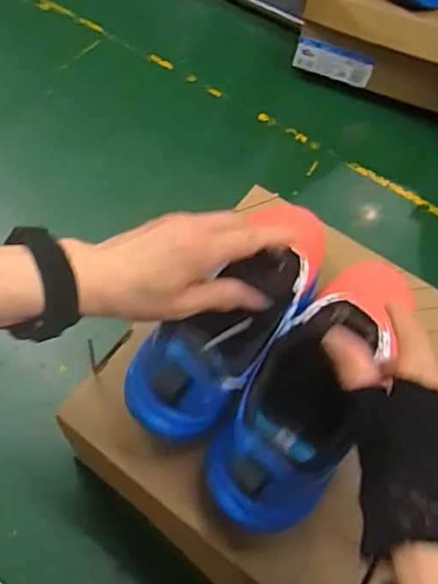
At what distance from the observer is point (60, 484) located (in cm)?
53.5

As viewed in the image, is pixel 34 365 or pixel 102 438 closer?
pixel 102 438

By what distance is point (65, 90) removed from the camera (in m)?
0.757

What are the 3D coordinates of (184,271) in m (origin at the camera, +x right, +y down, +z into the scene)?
(-0.023, -0.013, 0.347)

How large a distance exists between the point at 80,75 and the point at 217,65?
20.8cm

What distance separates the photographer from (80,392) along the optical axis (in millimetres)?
443

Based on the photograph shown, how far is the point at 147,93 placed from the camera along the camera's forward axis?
2.573ft

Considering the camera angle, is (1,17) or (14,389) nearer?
(14,389)

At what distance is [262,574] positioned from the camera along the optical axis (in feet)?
1.338

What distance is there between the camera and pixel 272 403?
42.1 cm

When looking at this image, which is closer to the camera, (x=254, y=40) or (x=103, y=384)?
(x=103, y=384)

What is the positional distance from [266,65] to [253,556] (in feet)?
2.158

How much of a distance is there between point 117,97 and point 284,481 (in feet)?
1.979

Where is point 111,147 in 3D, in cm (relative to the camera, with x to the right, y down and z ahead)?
(-14.7, -19.8, 74.2)

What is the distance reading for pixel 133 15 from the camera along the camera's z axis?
0.906m

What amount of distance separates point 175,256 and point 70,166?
442 millimetres

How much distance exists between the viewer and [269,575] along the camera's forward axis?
40.8cm

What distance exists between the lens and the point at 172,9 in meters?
0.896

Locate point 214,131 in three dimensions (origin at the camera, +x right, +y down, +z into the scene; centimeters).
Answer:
(-0.8, -22.1, 76.3)

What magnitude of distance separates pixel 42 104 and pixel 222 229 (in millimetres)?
509

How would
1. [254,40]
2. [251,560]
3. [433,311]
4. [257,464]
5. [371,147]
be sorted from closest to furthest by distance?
1. [257,464]
2. [251,560]
3. [433,311]
4. [371,147]
5. [254,40]

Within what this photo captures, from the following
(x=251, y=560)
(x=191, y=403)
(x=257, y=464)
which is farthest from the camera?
(x=251, y=560)

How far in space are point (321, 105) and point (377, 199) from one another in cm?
15.9
